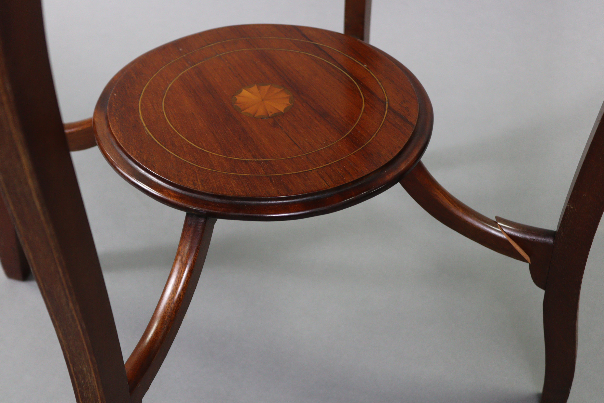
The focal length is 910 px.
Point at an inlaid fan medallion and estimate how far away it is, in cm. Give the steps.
Location: (263, 100)
Endpoints: (232, 101), (293, 100)
Apparent size = √((293 - 232)² + (101 - 100)²) = 61 px
Real size ≈ 5.6 cm
Distance = focal length · real size / apparent size = 910 · 5.6 / 61 = 83.5 cm
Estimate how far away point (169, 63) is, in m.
0.878
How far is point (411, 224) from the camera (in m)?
1.116
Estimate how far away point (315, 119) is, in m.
0.805
